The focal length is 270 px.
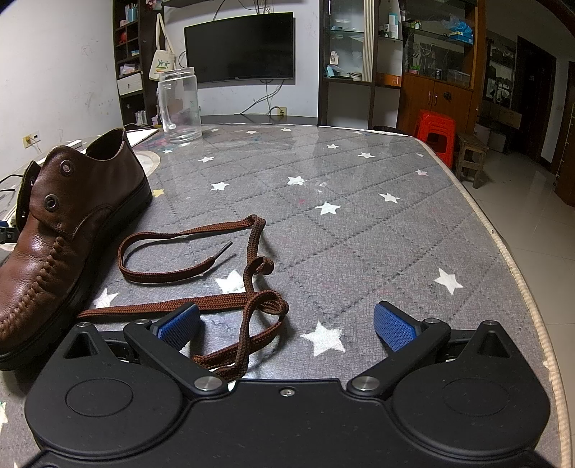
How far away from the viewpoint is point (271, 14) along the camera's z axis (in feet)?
5.301

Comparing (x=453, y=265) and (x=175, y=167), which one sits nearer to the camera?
(x=453, y=265)

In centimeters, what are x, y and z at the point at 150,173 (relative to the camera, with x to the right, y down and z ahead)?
(-19.2, -9.0, 33.0)

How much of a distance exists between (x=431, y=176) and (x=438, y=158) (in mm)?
99

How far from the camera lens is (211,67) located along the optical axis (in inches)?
78.63

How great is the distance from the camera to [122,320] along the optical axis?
142 millimetres

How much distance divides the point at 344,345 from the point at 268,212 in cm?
14.2

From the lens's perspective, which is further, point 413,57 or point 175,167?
point 413,57

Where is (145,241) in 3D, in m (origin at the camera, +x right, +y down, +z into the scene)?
(-0.122, 0.002, 0.207)

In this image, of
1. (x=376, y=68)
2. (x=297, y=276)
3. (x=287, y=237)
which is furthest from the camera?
(x=376, y=68)

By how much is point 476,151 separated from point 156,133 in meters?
2.173

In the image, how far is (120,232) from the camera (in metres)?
0.217

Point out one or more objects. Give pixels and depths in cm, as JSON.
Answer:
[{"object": "loose brown shoelace", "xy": [225, 302], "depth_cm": 15.2}, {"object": "brown leather shoe", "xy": [68, 230], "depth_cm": 13.5}]

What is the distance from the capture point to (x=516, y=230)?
1.377 m

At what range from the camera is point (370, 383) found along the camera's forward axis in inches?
2.14

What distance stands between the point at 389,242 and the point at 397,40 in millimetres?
2093

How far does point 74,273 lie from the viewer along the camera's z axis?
0.451ft

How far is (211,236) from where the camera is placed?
21.2cm
